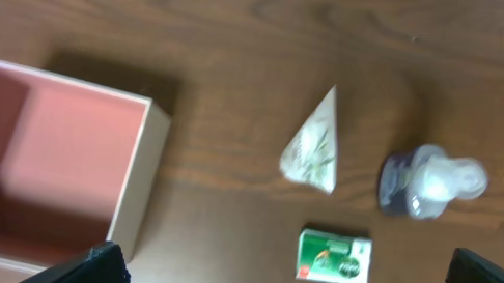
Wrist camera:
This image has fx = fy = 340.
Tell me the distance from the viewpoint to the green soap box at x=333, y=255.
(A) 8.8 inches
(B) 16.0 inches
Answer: B
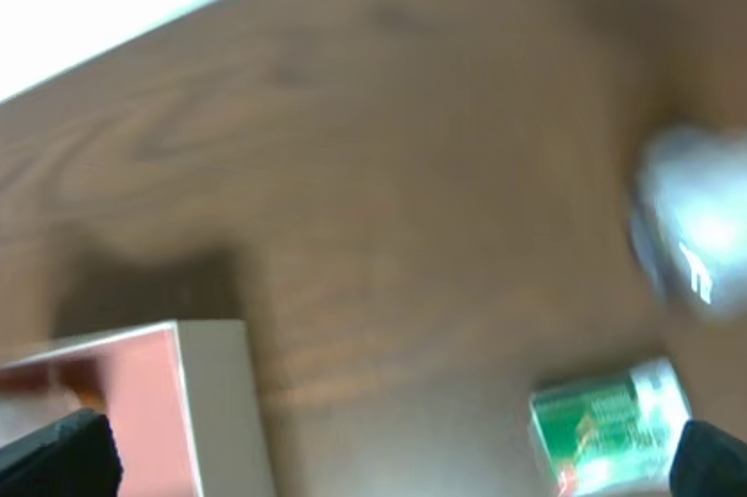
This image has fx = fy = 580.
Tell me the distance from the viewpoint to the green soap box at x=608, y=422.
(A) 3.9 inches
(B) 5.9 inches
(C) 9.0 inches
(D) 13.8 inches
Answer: D
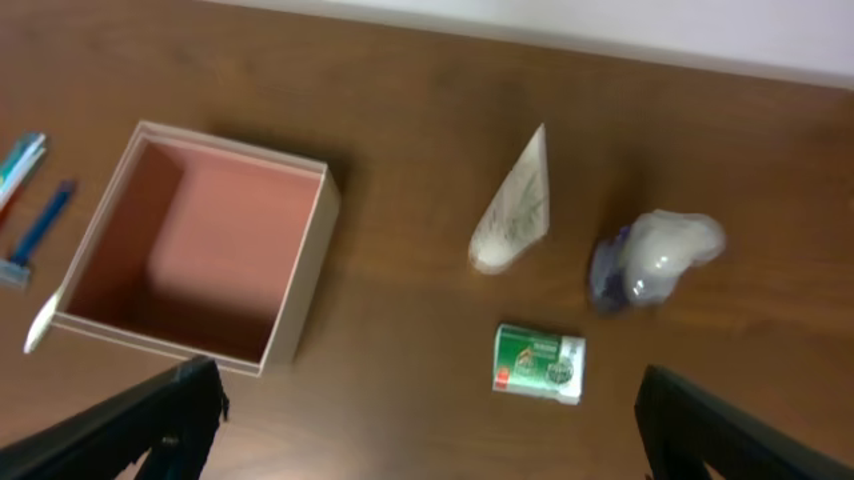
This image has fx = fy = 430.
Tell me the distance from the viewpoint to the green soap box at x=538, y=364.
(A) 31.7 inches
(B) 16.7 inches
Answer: B
